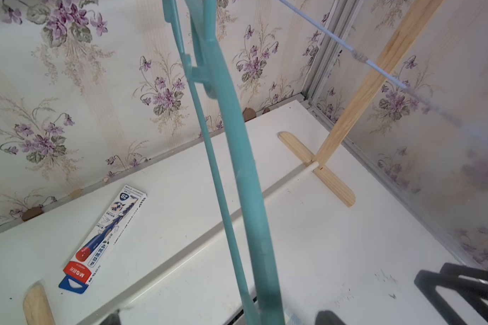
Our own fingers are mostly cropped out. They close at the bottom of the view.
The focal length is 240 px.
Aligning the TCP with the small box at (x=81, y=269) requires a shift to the left.
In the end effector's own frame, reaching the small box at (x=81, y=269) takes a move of 9.4 inches left, 8.3 inches down and 9.5 inches forward.
